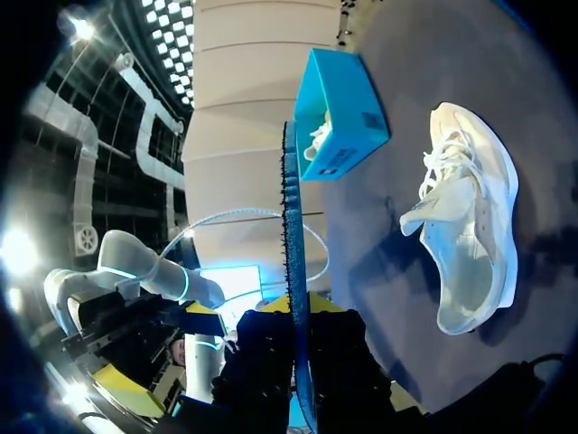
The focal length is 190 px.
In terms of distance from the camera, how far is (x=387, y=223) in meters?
0.427

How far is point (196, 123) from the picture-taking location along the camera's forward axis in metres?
1.699

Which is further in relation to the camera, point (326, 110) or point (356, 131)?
point (326, 110)

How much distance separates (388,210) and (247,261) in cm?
177.6

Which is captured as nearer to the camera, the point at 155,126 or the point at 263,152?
the point at 263,152

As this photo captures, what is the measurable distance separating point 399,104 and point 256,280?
1.865 meters

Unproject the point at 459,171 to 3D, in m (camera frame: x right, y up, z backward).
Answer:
(0.159, 0.052, -0.139)

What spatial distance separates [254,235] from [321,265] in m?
0.797

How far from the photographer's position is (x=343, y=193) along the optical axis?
67.1cm

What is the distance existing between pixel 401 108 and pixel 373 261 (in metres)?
0.405

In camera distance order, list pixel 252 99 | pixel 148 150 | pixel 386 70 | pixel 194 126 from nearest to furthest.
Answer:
pixel 386 70
pixel 194 126
pixel 252 99
pixel 148 150

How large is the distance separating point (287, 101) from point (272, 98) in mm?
190

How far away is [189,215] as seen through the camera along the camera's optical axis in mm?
1751

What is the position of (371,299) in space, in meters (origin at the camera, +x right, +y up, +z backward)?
(0.213, -0.237, -0.524)

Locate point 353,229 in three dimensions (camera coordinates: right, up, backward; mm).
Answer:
(172, -23, -620)

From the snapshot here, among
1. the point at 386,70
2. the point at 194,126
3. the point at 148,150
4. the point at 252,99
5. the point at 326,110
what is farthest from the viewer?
the point at 148,150

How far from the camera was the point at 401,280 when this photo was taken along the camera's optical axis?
381 millimetres

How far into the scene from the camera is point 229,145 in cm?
167.9

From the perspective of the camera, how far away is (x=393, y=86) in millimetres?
299

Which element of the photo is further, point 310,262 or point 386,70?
point 310,262

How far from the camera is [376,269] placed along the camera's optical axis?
19.49 inches

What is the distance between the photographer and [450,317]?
5.55 inches

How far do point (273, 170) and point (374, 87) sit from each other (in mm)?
1518
